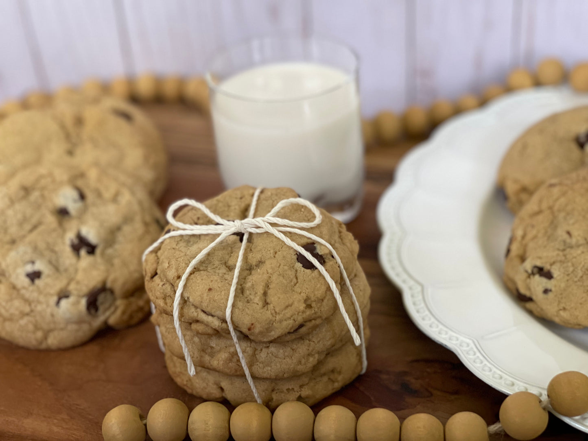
Can I get the width of the stack of chocolate chip cookies at pixel (262, 306)?
A. 9 cm
B. 14 cm
A. 9 cm
which one is more distant the chocolate chip cookie at pixel (266, 352) or the wooden bead at pixel (197, 93)
A. the wooden bead
B. the chocolate chip cookie
A. the wooden bead
What gripper opening do I need for the golden brown cookie at pixel (260, 274)?
A. 8 cm
B. 14 cm
A. 8 cm
I need the width of the glass of milk at pixel (291, 120).
A. 8 cm
B. 17 cm
A. 8 cm
Does the wooden bead at pixel (197, 93) measure less than 3.2 cm from side to side?
A. No
B. Yes
B. Yes
Size comparison between the chocolate chip cookie at pixel (266, 352) and the wooden bead at pixel (197, 93), please. Which is bigger?
A. the chocolate chip cookie
B. the wooden bead
A. the chocolate chip cookie
How far do you reckon the golden brown cookie at pixel (260, 274) is from the wooden bead at pixel (197, 93)?
A. 26 cm
B. 11 cm
C. 17 cm
D. 41 cm
A. 26 cm
